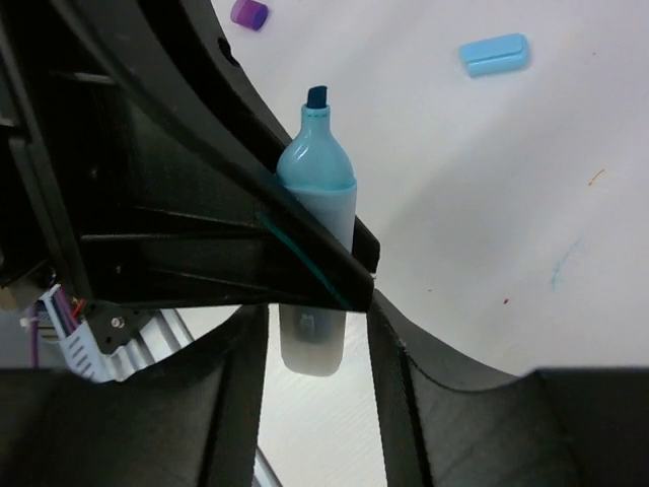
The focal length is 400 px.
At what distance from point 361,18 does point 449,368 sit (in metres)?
0.346

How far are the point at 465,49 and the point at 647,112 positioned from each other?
0.403 feet

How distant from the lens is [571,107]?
265 mm

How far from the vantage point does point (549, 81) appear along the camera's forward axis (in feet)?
0.897

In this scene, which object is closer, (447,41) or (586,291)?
(586,291)

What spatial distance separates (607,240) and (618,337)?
0.190ft

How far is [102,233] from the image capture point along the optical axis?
100 mm

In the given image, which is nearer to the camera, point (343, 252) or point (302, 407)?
point (343, 252)

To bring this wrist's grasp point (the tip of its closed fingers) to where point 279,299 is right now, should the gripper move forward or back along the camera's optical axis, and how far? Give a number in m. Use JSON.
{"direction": "back", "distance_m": 0.035}

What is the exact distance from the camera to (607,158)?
25.0 cm

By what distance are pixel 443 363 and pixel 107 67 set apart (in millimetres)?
89

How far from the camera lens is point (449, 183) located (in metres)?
0.285

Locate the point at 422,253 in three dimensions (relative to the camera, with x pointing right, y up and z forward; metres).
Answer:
(0.071, -0.006, 0.283)

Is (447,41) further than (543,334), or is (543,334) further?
(447,41)

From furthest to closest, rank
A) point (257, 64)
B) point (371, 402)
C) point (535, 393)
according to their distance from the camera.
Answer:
1. point (257, 64)
2. point (371, 402)
3. point (535, 393)

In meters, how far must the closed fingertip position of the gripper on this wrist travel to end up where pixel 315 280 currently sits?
0.043

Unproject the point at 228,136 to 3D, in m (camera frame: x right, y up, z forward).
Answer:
(-0.023, 0.026, 0.095)

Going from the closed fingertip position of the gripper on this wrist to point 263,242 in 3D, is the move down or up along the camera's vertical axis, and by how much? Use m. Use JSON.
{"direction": "up", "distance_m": 0.021}

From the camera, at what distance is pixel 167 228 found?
10.3 cm

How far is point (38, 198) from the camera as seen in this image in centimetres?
9.1

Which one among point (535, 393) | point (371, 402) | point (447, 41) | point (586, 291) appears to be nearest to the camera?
point (535, 393)

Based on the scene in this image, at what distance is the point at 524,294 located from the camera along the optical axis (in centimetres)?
25.2

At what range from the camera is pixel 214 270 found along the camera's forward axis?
112 millimetres

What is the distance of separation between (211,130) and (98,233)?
1.57 inches

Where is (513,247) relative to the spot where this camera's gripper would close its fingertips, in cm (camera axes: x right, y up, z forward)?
(12.8, 1.9, 11.1)

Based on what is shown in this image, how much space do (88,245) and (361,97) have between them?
0.273 metres

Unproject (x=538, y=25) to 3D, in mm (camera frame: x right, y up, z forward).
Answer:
(157, 159, 284)
